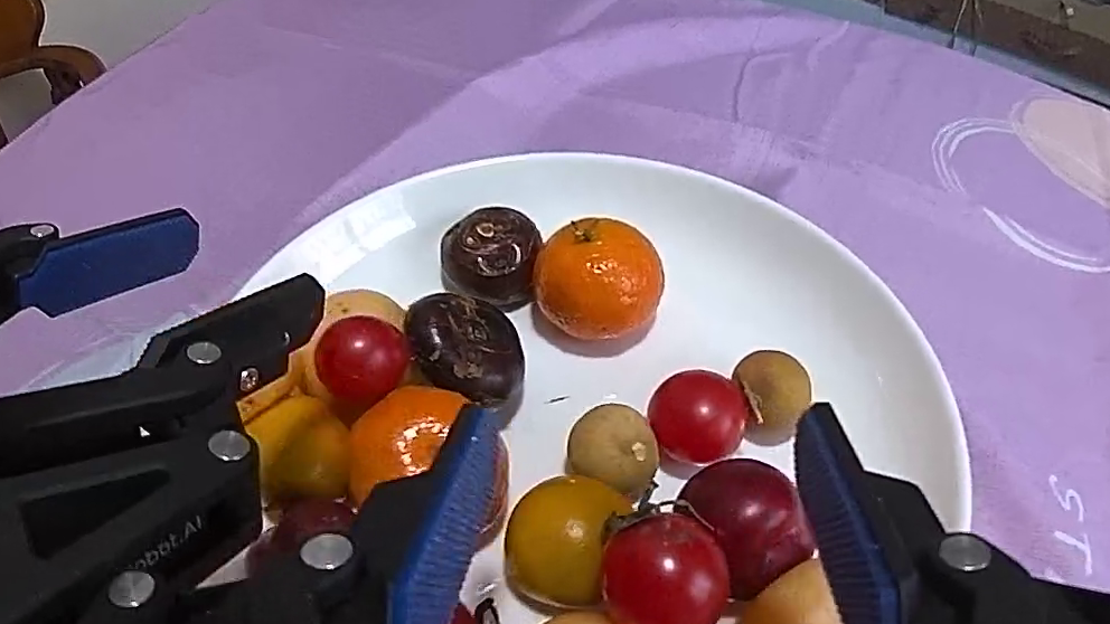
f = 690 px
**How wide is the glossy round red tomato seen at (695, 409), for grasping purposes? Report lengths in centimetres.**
3.0

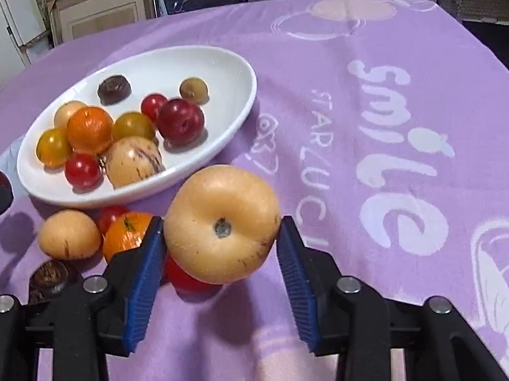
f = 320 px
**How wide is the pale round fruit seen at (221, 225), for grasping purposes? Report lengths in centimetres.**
4.2

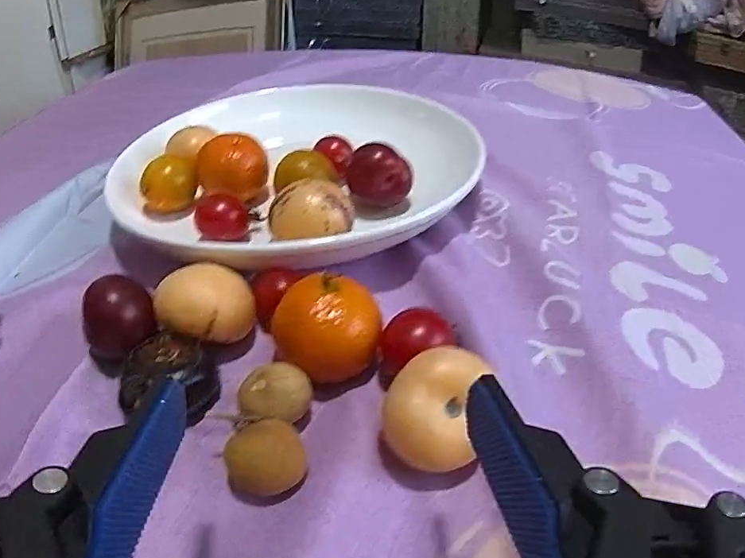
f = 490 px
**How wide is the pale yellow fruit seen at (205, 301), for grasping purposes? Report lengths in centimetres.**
4.7

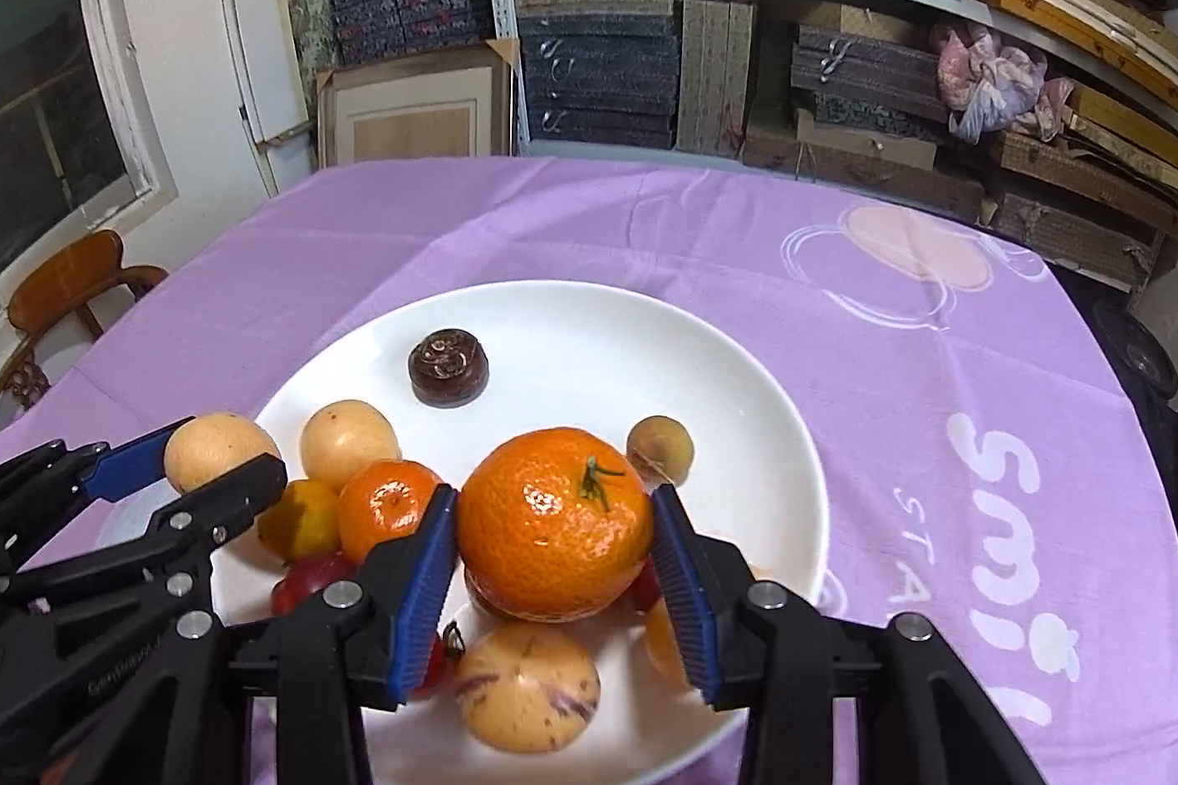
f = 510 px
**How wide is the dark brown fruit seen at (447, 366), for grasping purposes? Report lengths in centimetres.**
4.1

